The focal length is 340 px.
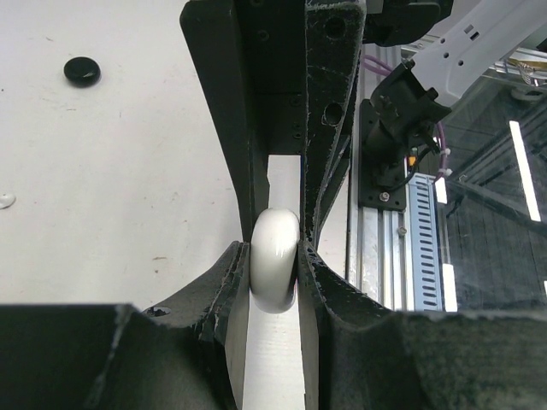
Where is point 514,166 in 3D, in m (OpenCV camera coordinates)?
(0.401, -0.069, 0.551)

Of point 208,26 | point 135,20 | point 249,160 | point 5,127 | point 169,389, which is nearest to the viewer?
point 169,389

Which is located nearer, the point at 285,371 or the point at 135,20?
the point at 285,371

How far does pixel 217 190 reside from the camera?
1.501ft

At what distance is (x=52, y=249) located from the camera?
395 mm

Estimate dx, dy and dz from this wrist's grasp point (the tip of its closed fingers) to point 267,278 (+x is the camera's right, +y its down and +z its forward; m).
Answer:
(-0.002, 0.011, -0.013)

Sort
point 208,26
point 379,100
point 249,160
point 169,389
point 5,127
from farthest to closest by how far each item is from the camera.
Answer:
point 5,127 → point 379,100 → point 249,160 → point 208,26 → point 169,389

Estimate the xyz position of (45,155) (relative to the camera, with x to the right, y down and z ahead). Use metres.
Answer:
(-0.306, -0.072, 0.445)

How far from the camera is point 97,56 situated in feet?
1.732

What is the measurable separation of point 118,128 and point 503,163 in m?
0.610

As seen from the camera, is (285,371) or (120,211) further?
(120,211)

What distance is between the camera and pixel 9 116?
1.515 ft

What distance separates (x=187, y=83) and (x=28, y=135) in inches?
9.24

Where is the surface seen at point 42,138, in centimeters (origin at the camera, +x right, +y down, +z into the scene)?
(-31.8, -9.5, 45.5)

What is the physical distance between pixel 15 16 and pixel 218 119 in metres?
0.617

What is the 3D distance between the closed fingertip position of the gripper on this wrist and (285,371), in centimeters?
28.0

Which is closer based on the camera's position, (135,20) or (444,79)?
(444,79)

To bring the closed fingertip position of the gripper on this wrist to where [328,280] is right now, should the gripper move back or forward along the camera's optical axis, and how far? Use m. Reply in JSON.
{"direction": "back", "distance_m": 0.053}

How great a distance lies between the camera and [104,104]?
0.491 m

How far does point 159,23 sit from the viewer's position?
0.577 m

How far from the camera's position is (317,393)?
0.074 meters

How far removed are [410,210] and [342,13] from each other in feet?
1.364

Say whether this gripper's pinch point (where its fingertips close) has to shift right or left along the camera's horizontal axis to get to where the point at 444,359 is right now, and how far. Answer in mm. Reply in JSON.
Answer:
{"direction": "right", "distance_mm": 16}

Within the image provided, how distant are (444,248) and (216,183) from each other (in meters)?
0.331

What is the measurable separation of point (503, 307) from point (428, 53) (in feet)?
1.120

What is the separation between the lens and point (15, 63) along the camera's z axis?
501mm

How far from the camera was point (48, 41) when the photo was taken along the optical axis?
528mm
